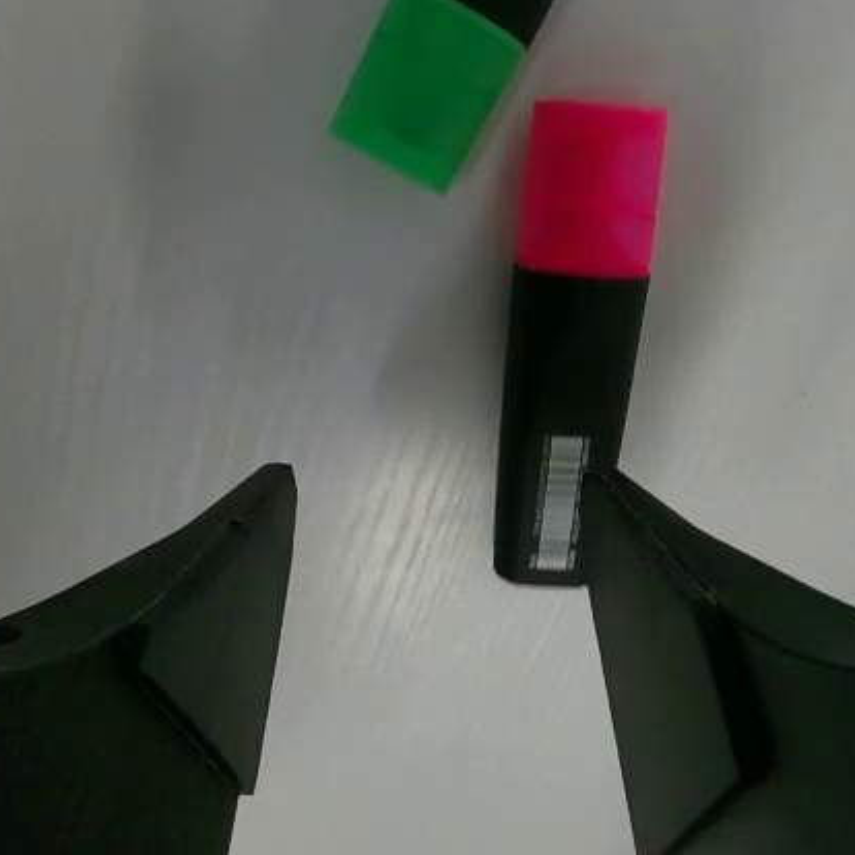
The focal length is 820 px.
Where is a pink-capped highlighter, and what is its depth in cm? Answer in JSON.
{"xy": [593, 153], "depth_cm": 15.1}
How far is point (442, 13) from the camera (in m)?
0.142
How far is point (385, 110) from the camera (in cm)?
14.8
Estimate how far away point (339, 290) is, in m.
0.172
